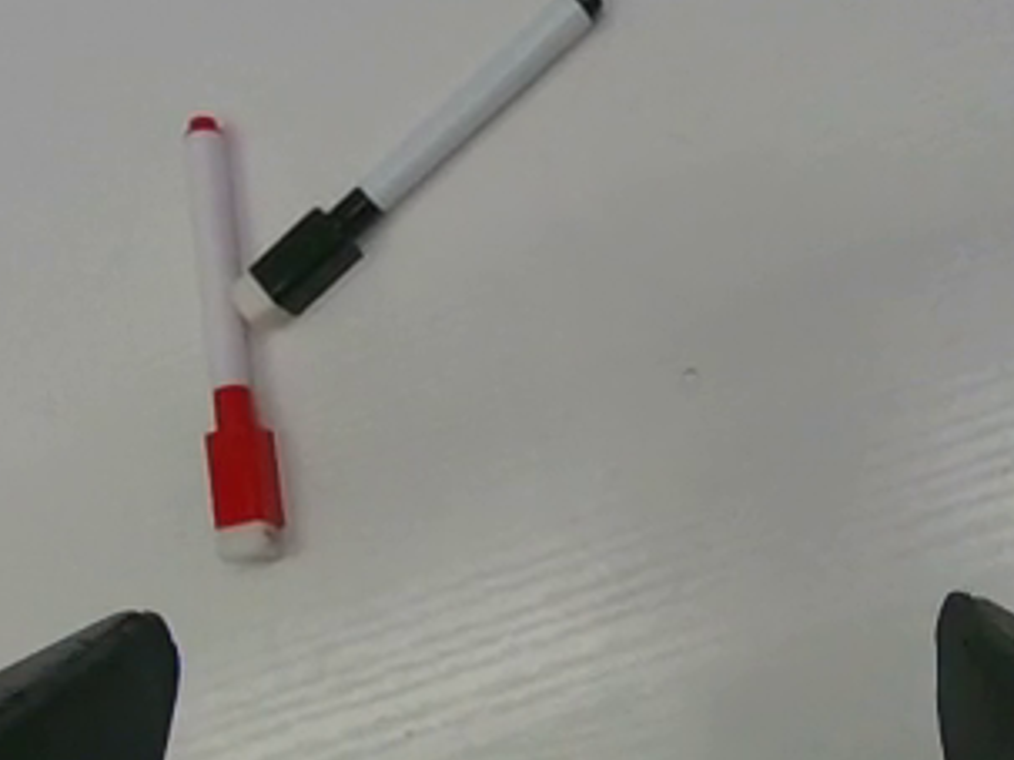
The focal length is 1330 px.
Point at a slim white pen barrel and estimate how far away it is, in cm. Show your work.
Location: (480, 98)
Opposite edges: (369, 199), (580, 8)
Span in pixels = sqrt((580 - 369)**2 + (199 - 8)**2) = 285 px
Physical span ~ 6.6 cm
Distance = focal length * physical span / span in pixels = 1330 * 6.6 / 285 = 30.8 cm
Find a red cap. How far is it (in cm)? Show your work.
Location: (242, 450)
Opposite edges: (232, 385), (249, 525)
Span in pixels = sqrt((249 - 232)**2 + (525 - 385)**2) = 141 px
Physical span ~ 3.4 cm
Distance = focal length * physical span / span in pixels = 1330 * 3.4 / 141 = 32.1 cm
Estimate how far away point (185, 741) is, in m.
0.311
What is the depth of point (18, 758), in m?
0.110
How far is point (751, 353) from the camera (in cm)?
28.9
